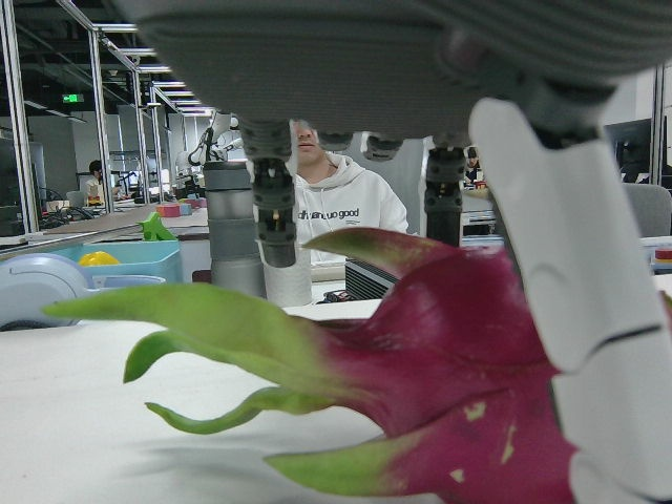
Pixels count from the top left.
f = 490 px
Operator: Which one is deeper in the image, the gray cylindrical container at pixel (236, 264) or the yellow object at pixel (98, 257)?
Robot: The yellow object is deeper.
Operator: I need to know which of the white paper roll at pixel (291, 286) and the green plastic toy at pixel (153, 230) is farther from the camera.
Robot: The green plastic toy is further away.
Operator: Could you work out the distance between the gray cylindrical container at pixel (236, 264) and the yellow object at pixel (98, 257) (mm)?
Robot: Looks like 253 mm.
